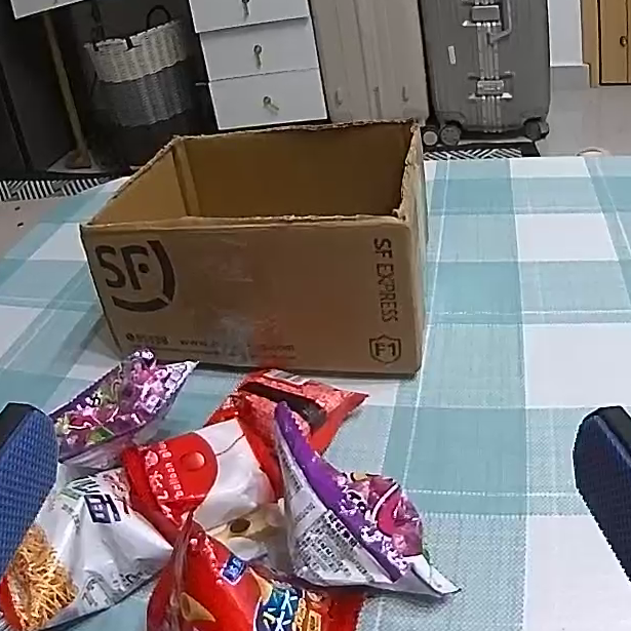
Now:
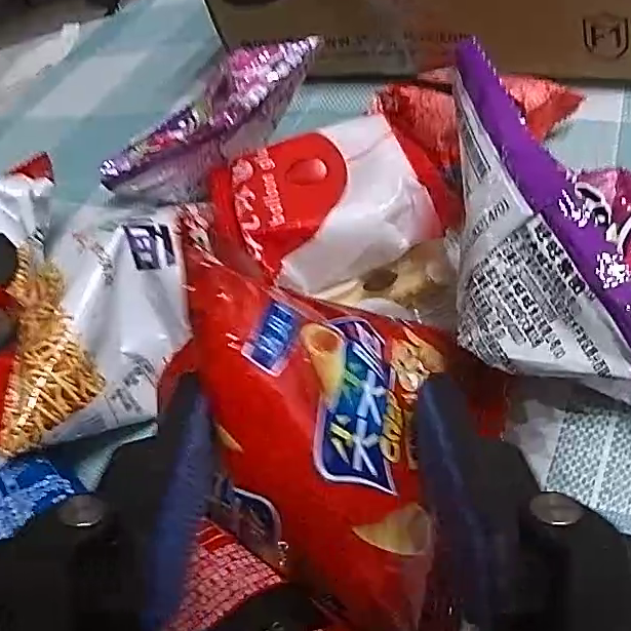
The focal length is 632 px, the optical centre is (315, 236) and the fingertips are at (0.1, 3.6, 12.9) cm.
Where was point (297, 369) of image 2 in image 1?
[246, 583]
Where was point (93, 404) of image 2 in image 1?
[73, 603]
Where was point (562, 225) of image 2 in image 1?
[342, 514]
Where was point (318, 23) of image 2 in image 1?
[184, 329]
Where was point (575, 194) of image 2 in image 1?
[347, 497]
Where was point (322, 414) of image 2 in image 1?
[258, 606]
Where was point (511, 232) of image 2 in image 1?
[316, 519]
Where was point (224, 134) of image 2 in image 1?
[135, 430]
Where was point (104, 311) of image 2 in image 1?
[75, 548]
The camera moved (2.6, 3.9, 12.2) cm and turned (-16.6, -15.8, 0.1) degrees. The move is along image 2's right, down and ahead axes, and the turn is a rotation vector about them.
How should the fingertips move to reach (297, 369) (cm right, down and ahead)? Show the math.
In image 1: (246, 583)
Lens distortion: too large to triangulate
Estimated depth ≈ 11.3 cm
Right of the camera = (x − centre x) × depth ÷ focal length = (297 − 315) × 11.3 ÷ 632 = -0.3 cm
Down from the camera = (y − centre y) × depth ÷ focal length = (369 − 236) × 11.3 ÷ 632 = 2.4 cm
From the fingertips = (right, down, depth) − fingertips = (-0.3, 2.4, 11.3) − (0.1, 3.6, 12.9) = (-0.4, -1.2, -1.6) cm
If I closed now, would that point be between the fingertips? maybe
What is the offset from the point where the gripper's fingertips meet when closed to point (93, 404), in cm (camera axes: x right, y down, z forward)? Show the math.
In image 1: (73, 603)
Lens distortion: too large to triangulate
Estimated depth ≈ 16.3 cm
Right of the camera ≈ -6.1 cm
Down from the camera ≈ 4.7 cm
From the fingertips = (right, down, depth) − fingertips = (-6.1, 4.7, 16.3) − (0.1, 3.6, 12.9) = (-6.2, 1.1, 3.4) cm
If I closed now, would that point be between the fingertips? no
